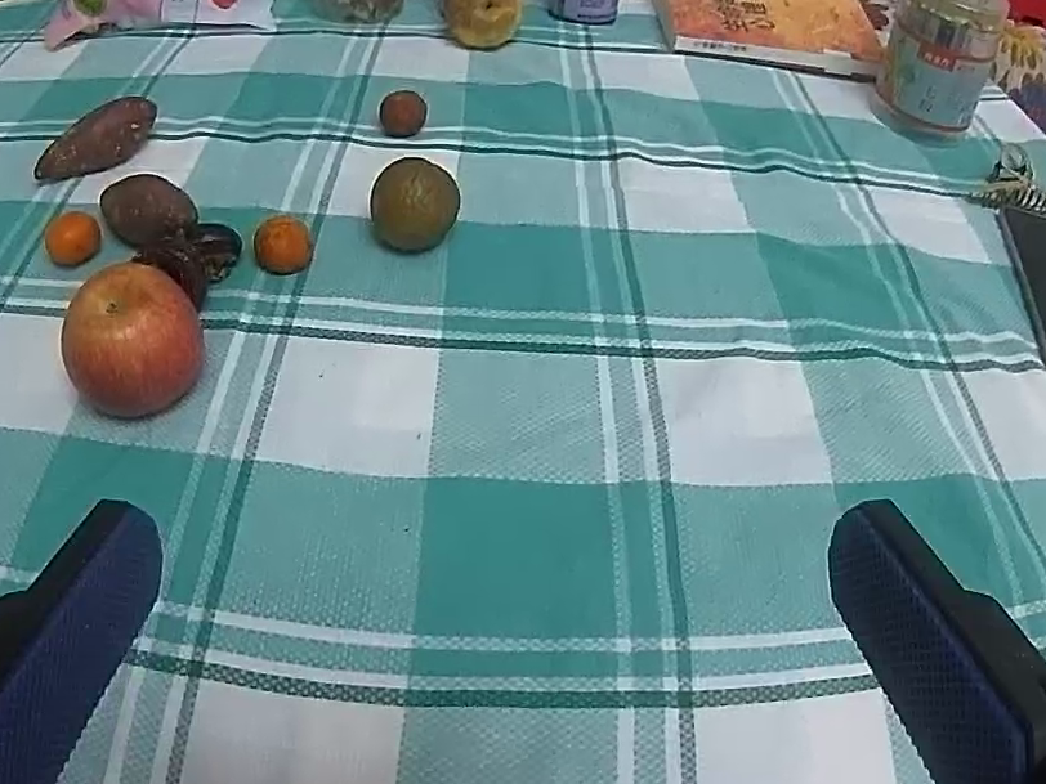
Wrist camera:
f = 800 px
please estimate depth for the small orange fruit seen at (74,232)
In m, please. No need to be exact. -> 0.40 metres
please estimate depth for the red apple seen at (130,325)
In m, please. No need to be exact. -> 0.31 metres
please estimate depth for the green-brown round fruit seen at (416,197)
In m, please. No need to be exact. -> 0.41 metres
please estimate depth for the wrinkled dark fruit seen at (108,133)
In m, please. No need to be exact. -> 0.47 metres
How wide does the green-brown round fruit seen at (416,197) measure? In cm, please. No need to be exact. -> 5 centimetres
